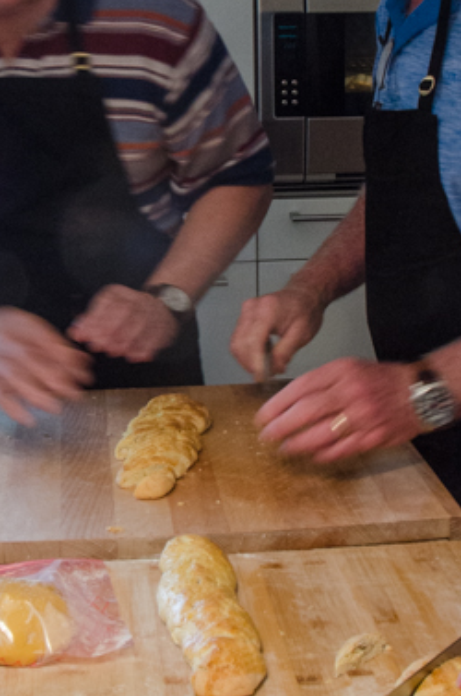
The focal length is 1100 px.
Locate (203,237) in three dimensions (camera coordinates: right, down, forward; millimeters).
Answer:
(-42, -174, 1723)

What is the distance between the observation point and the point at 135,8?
1.73m

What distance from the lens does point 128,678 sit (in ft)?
3.17

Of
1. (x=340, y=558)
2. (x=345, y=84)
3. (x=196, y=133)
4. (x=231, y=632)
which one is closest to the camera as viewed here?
(x=231, y=632)

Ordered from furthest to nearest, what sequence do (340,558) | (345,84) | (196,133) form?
1. (345,84)
2. (196,133)
3. (340,558)

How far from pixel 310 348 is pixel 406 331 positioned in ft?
5.36

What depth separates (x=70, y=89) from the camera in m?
1.77

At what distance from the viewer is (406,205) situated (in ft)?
4.82

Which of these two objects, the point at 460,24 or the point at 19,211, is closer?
the point at 460,24

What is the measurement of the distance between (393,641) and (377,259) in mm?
677

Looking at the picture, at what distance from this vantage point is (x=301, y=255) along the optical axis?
310 centimetres

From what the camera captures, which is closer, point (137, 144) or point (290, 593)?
point (290, 593)

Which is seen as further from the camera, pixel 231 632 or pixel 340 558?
pixel 340 558

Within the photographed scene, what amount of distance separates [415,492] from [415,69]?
54 cm

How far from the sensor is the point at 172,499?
4.16ft

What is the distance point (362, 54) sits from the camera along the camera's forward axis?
9.98 ft

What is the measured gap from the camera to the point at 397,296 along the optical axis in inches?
61.1

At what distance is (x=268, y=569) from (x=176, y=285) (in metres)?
0.61

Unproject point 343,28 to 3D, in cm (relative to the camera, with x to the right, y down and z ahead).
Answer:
(32, -89, 302)

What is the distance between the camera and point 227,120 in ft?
5.82

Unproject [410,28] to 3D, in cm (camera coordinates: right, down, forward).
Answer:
(23, -42, 142)

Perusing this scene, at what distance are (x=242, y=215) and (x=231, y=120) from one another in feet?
0.52

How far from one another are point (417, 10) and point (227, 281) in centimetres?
171
